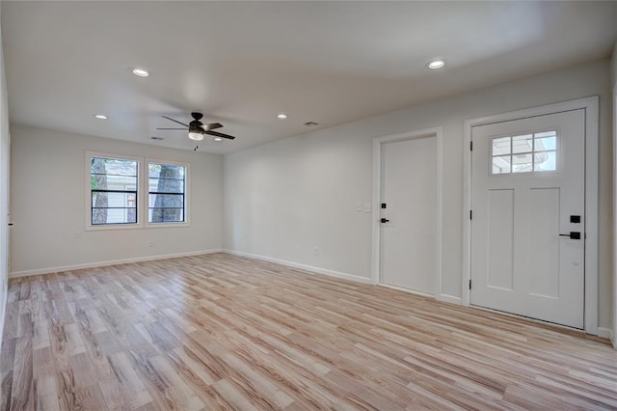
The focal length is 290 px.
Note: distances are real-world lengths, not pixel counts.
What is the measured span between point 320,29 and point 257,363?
2.72 m

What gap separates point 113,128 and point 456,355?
621 centimetres

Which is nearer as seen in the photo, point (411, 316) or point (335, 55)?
point (335, 55)

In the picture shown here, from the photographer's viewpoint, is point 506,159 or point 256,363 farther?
point 506,159

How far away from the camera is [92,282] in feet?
15.3

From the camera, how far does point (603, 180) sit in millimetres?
2723

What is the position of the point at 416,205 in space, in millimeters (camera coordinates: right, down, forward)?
(1563, -7, 4109)

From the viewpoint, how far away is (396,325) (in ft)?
9.76

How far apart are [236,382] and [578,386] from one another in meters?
2.39

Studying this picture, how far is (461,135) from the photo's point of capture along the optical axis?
3.64 m

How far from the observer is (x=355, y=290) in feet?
13.8

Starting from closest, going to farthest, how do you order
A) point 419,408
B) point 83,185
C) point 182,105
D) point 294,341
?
point 419,408, point 294,341, point 182,105, point 83,185

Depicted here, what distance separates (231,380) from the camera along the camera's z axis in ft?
6.68

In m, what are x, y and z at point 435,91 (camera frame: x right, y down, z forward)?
(1.57, -1.41, 3.52)

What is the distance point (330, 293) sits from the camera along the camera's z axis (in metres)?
4.07

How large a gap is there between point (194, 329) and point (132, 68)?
2.75 metres

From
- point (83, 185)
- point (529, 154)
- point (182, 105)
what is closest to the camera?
point (529, 154)

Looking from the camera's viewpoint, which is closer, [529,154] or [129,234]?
[529,154]

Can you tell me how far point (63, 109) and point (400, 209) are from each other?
17.1 feet

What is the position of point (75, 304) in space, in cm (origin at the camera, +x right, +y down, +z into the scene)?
(-296, 125, 362)

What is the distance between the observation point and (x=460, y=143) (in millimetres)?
3645

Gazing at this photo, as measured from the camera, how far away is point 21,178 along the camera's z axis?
16.6 ft

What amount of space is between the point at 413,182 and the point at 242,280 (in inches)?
124
